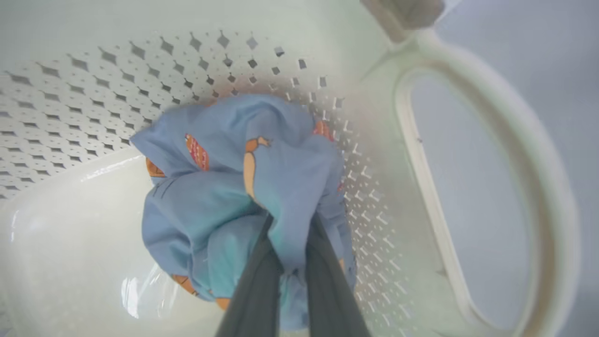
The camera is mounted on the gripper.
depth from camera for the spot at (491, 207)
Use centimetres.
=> 21.1 cm.
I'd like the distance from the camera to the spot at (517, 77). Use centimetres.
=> 22.2 cm.
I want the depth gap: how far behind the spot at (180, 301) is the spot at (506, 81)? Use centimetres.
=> 3.4 cm.
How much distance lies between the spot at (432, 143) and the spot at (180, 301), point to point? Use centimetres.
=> 26.4 cm.
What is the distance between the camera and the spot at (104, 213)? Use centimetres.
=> 18.1 cm.
